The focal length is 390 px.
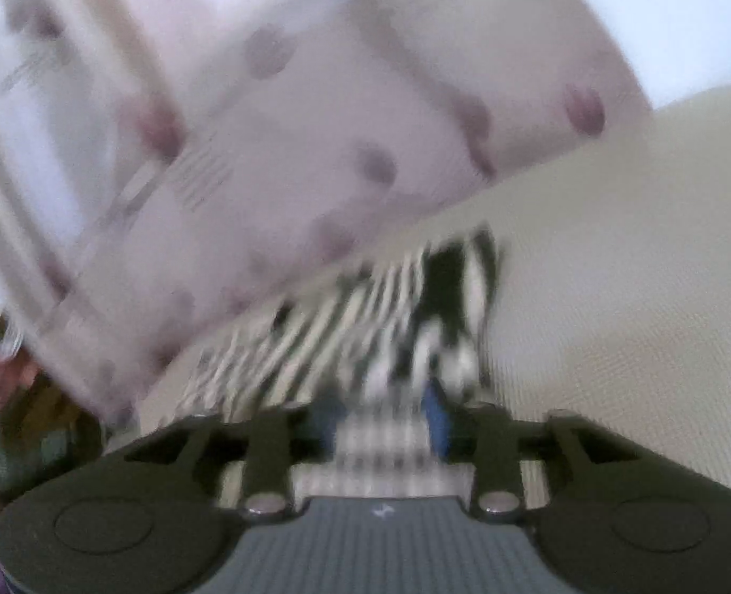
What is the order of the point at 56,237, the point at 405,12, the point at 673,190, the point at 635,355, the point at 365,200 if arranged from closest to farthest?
the point at 635,355, the point at 673,190, the point at 405,12, the point at 365,200, the point at 56,237

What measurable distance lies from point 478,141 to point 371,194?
0.178m

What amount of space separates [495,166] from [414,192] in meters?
0.124

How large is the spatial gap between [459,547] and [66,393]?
1381 mm

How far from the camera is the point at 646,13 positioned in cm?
31.1

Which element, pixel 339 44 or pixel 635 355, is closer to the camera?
pixel 635 355

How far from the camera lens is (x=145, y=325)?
84.9 centimetres

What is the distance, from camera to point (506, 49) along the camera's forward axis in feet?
1.262

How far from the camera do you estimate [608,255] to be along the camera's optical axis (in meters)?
0.241

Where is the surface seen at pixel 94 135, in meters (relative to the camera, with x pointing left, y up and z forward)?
(0.538, 0.315, 0.602)

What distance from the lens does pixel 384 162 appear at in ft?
1.769

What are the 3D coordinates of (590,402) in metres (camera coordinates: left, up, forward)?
(-0.110, -0.052, 0.167)

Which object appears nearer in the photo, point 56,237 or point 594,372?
point 594,372

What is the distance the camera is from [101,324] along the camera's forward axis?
83.8 cm

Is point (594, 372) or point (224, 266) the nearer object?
point (594, 372)

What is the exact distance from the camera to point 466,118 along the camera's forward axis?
0.457 m

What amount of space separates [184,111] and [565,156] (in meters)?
0.554

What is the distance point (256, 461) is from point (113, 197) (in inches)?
32.62

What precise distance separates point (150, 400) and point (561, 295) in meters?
0.776

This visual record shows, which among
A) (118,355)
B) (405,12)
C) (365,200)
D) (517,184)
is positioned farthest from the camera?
(118,355)

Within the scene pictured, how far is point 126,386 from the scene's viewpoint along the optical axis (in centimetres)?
101.1

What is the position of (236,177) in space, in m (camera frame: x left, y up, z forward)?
(0.207, 0.190, 0.590)

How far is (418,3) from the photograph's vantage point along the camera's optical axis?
0.359 m
